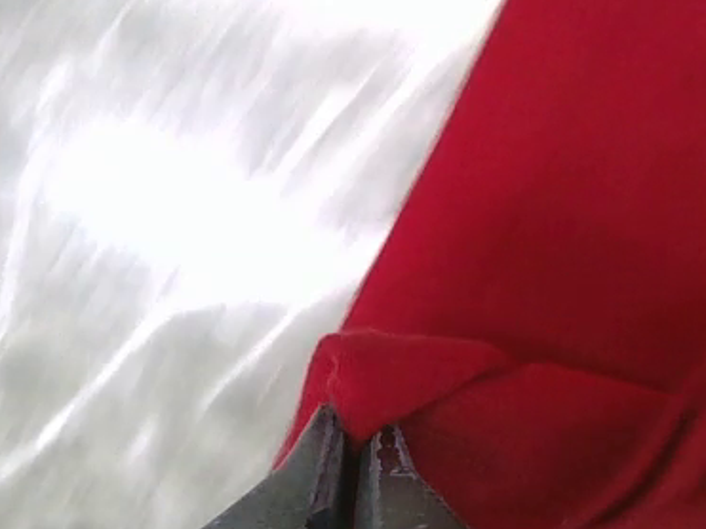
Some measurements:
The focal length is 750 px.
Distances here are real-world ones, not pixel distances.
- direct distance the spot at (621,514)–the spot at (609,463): 18 mm
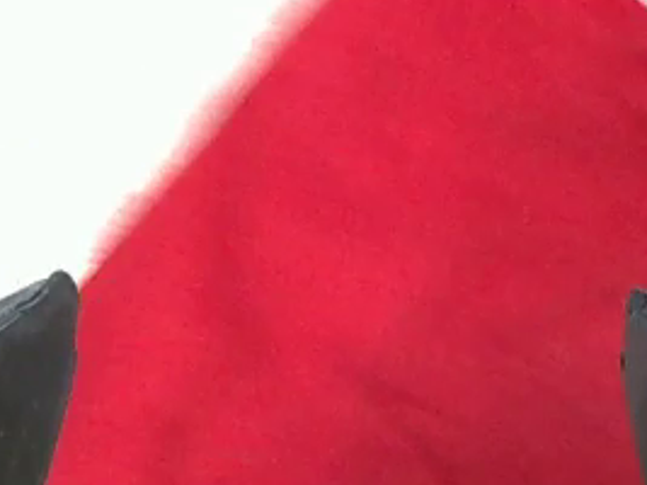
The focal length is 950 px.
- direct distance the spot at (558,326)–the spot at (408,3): 142 mm
